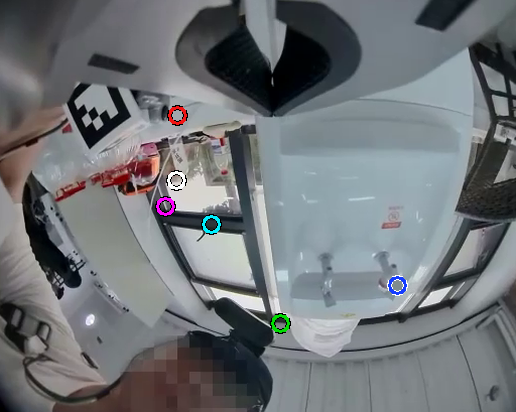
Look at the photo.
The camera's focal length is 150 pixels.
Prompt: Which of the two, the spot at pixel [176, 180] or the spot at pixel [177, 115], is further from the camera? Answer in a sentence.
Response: Comparing the spot at pixel [176, 180] with the spot at pixel [177, 115], the object at greater depth is the spot at pixel [176, 180].

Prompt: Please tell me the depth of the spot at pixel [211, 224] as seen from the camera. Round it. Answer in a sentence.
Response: The spot at pixel [211, 224] lies at roughly 117 cm from the camera.

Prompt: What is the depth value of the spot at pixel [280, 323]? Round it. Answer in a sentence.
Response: The distance from the camera to the spot at pixel [280, 323] comes out to 173 cm.

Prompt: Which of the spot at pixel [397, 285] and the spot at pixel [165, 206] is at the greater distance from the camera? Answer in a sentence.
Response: Of the spot at pixel [397, 285] and the spot at pixel [165, 206], the more remote from the camera is the spot at pixel [165, 206].

